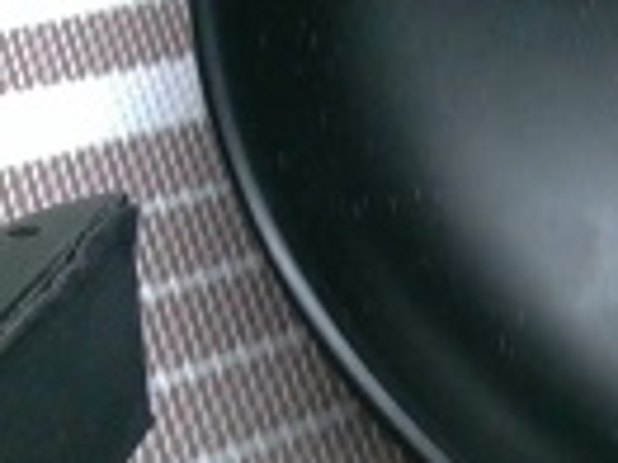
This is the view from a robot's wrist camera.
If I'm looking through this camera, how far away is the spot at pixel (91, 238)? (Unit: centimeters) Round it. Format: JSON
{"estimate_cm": 9}

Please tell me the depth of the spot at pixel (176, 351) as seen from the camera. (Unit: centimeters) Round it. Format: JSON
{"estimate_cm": 15}

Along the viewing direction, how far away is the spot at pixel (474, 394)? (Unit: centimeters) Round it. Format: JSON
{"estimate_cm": 15}

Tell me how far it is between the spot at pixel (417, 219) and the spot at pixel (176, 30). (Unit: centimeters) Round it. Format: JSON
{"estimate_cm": 5}

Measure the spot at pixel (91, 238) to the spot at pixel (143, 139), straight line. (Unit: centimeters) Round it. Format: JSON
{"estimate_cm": 8}

